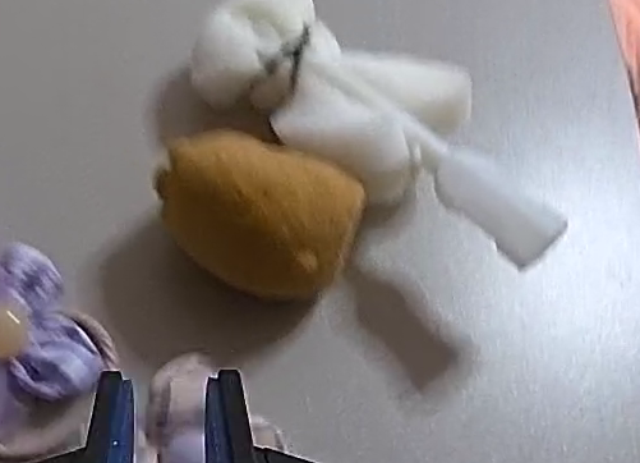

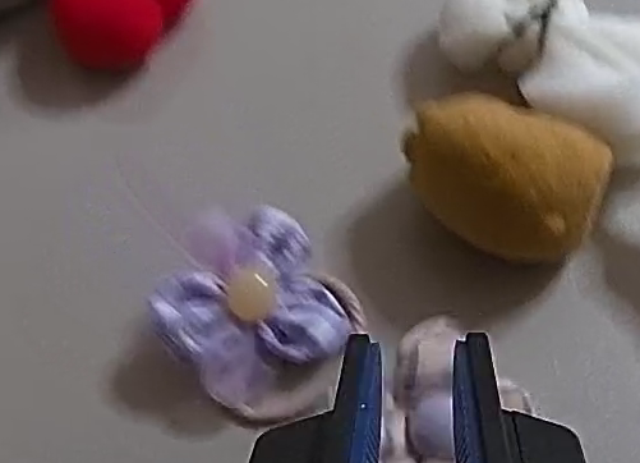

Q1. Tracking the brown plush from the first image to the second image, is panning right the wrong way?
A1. no

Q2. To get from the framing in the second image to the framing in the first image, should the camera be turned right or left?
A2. right

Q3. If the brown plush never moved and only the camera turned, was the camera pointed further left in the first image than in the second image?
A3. no

